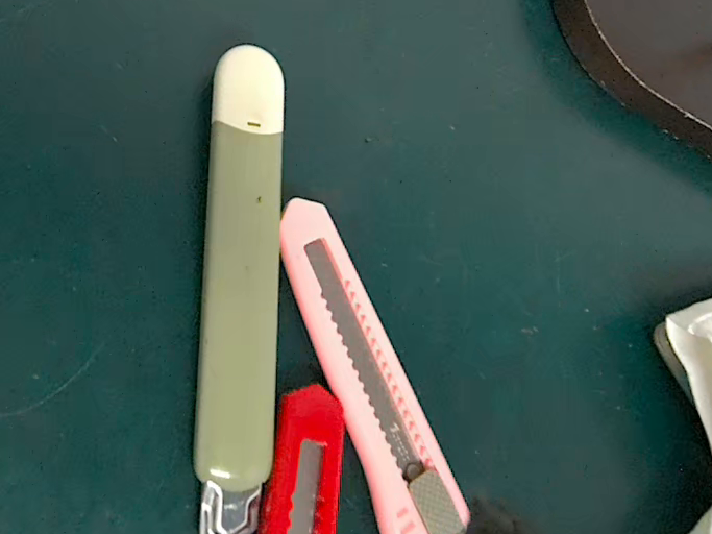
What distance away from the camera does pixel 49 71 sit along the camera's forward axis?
23.0 cm

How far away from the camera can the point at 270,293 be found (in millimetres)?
249

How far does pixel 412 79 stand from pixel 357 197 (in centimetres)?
6.2

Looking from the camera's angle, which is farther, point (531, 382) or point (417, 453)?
point (531, 382)

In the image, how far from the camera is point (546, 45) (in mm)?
358

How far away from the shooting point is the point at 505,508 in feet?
0.987

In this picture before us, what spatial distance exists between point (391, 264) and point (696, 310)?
14.5cm

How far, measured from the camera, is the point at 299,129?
0.918ft

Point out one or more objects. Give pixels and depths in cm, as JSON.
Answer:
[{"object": "sage-green knife", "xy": [238, 292], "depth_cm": 24.3}, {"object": "pink knife", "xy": [373, 412], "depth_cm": 26.7}]

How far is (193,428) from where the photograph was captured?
0.789 ft

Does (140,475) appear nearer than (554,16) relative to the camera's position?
Yes

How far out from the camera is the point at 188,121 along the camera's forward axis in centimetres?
25.5

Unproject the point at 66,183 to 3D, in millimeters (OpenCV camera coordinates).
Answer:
(-101, -27, 228)

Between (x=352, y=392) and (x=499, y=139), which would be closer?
(x=352, y=392)

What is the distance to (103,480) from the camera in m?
0.223

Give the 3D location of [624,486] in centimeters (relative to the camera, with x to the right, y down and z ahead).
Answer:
(10.5, 8.0, 33.2)

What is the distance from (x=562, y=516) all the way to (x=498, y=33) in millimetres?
196

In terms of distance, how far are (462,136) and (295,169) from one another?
0.085 m
